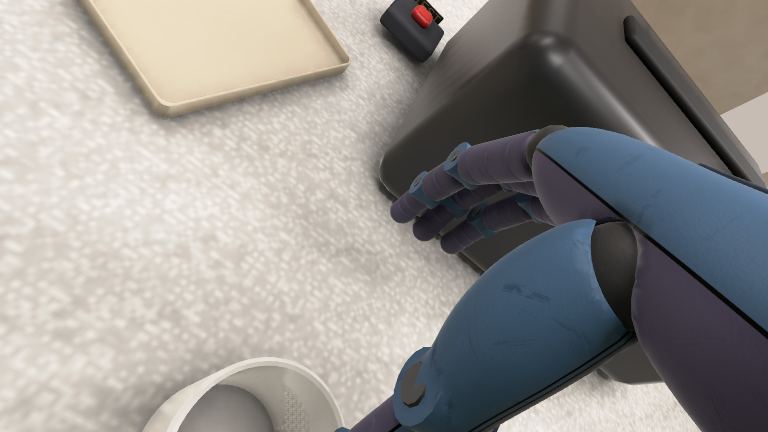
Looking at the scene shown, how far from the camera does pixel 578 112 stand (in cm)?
28.8

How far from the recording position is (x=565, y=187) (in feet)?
0.331

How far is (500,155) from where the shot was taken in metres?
0.147

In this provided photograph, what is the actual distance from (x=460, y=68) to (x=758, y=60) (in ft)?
23.062

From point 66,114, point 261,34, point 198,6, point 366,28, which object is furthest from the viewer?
point 366,28

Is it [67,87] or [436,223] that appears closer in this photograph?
[436,223]

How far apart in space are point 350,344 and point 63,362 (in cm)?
18.8

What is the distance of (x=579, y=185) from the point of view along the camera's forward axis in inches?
3.79

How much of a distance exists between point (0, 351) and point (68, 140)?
0.136 m

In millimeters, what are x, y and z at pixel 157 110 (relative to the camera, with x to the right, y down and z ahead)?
(-172, -80, 309)

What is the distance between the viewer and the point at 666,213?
74 millimetres

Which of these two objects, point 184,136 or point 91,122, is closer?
point 91,122

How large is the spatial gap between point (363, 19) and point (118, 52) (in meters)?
0.314

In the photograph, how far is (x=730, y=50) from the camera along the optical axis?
5.255 m

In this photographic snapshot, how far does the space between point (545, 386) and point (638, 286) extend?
0.029m

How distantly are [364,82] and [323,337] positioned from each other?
30.0 centimetres

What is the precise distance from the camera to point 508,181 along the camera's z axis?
0.153 meters

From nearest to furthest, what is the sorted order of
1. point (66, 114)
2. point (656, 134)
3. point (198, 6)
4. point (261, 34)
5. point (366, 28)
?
1. point (66, 114)
2. point (656, 134)
3. point (198, 6)
4. point (261, 34)
5. point (366, 28)

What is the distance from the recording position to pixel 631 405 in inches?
21.36

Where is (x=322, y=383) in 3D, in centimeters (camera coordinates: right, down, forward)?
(-3.3, 8.9, 21.6)

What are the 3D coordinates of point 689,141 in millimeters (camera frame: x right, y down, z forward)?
(271, -66, 362)

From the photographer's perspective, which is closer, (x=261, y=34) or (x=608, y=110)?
(x=608, y=110)

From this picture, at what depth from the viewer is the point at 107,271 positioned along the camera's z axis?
0.257 m
